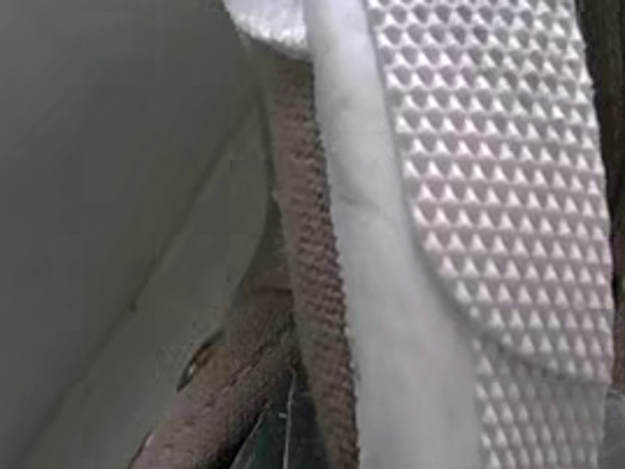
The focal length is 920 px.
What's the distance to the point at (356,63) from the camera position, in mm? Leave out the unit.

65

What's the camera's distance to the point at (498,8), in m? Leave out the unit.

0.067

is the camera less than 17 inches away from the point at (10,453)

Yes.

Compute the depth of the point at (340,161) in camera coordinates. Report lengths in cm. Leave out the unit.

6.4

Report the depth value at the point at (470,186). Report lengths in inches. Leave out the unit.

2.5

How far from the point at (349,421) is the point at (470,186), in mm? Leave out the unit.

19

